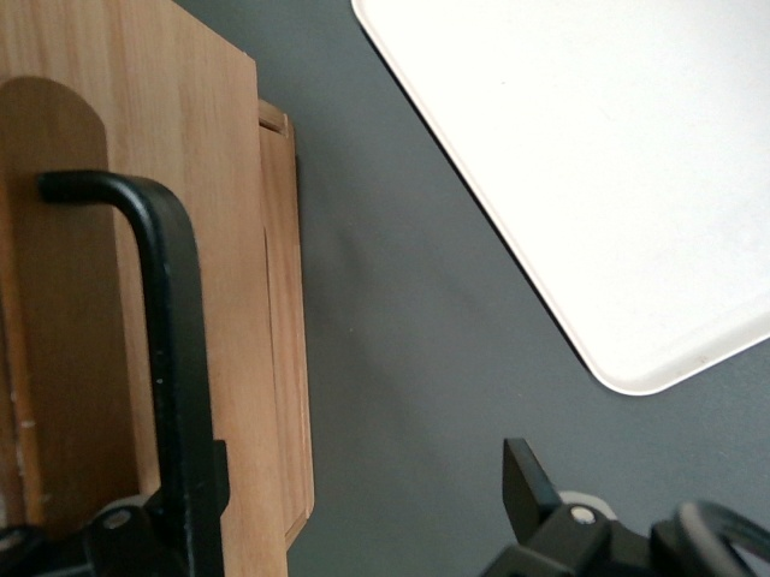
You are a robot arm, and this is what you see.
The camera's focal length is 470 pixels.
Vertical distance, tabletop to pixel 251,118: 16.0cm
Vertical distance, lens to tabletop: 36.4cm
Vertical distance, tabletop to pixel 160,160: 22.6cm
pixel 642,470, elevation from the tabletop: 0.0cm
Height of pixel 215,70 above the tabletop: 18.6cm
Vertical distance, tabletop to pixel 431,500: 0.0cm
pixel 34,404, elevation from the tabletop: 28.3cm
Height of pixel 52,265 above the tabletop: 27.3cm
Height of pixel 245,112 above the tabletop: 16.6cm
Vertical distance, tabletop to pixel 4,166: 28.0cm
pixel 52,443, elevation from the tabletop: 28.1cm
